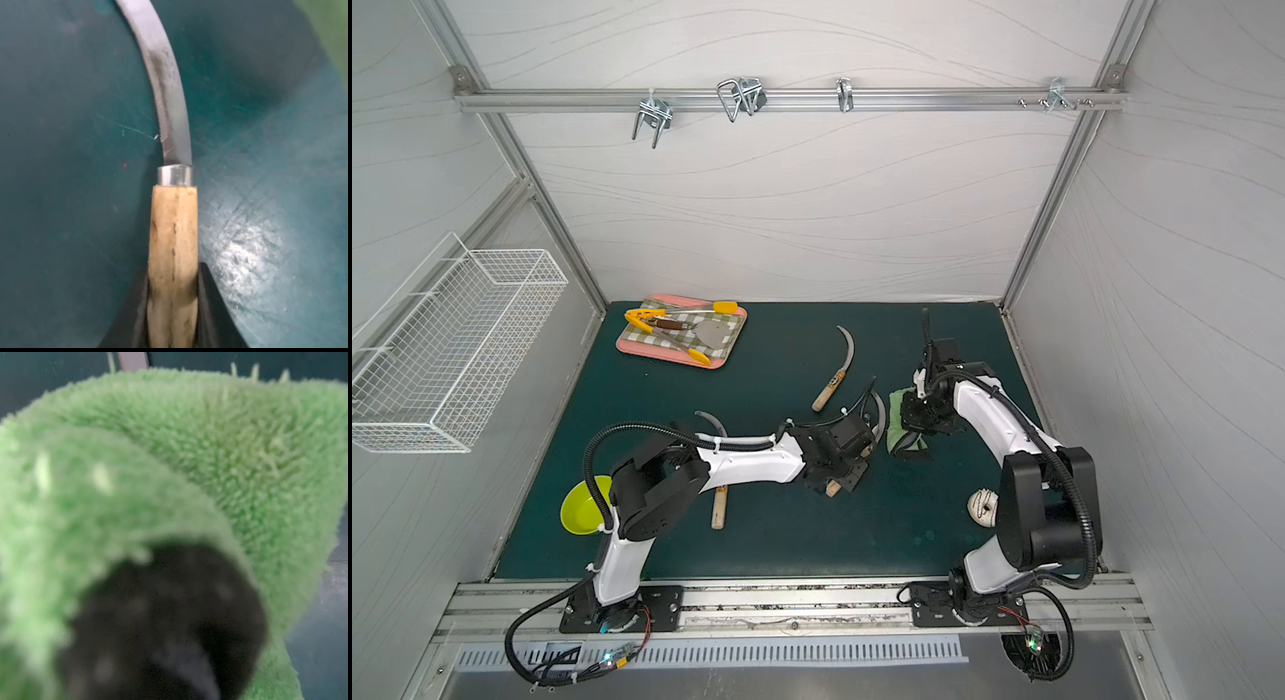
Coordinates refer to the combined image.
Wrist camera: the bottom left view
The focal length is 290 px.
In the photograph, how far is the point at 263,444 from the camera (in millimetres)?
65

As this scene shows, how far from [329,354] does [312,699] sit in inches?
7.37

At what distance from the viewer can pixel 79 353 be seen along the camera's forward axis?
0.160m

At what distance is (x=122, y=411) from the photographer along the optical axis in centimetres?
6.2

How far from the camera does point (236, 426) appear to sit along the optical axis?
2.51 inches

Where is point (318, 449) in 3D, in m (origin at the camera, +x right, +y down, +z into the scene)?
(0.034, -0.017, 0.067)

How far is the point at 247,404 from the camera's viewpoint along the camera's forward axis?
64mm

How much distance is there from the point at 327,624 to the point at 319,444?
0.459ft

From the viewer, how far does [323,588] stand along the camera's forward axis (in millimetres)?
168

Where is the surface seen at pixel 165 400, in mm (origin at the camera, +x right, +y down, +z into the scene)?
(-2, -27, 62)

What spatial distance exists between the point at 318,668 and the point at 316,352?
167mm

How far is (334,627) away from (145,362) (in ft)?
0.579

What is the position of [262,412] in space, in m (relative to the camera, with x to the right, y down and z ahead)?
(0.020, -0.024, 0.064)

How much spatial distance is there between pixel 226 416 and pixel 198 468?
0.012 meters

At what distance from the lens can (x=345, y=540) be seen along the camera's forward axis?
15.6 cm

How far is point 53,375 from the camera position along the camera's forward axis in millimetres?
169

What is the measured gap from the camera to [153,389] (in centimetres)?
6.3
